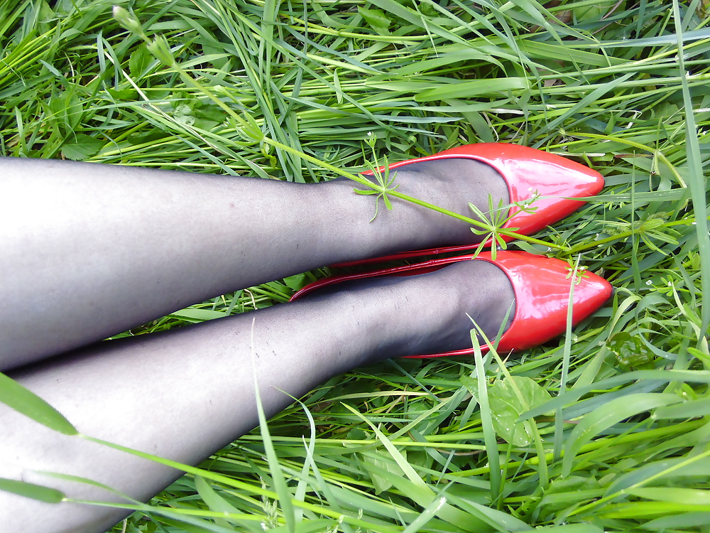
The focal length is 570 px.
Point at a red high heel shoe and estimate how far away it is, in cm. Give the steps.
Pixel: (529, 293)
Endpoints: (299, 291), (605, 299)
Apparent size = √((605 − 299)² + (299 − 291)²) = 306 px
Real size ≈ 26.6 cm
Depth = focal length × real size / apparent size = 570 × 26.6 / 306 = 49.5 cm
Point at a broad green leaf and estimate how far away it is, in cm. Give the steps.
Pixel: (514, 407)
Endpoints: (509, 442), (520, 376)
Apparent size = √((520 − 509)² + (442 − 376)²) = 67 px
Real size ≈ 4.7 cm
Depth = focal length × real size / apparent size = 570 × 4.7 / 67 = 40.0 cm
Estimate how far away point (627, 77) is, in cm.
47.5
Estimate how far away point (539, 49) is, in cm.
48.5
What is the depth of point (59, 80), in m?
0.542
